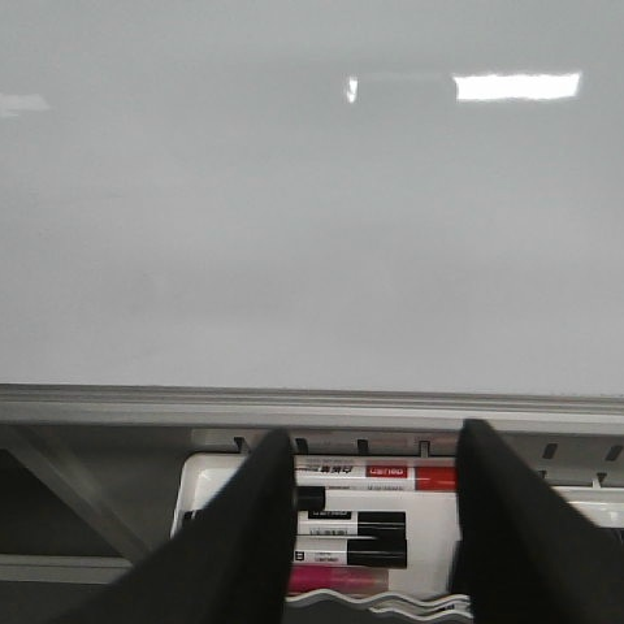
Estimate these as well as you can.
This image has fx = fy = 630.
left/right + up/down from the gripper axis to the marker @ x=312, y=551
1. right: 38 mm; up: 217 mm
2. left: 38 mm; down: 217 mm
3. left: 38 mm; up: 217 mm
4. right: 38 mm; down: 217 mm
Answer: 2
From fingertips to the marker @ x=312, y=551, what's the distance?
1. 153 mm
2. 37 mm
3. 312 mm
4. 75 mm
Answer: 3
